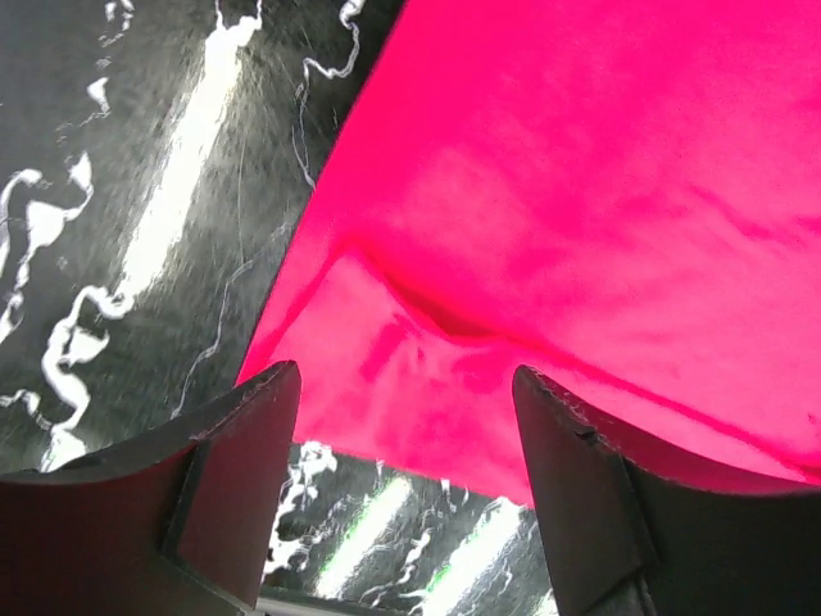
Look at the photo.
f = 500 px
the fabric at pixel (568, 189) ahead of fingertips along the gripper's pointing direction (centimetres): 11.9
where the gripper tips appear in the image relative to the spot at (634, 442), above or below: above
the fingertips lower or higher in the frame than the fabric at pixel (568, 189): lower
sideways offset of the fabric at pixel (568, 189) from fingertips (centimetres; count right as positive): 7.6
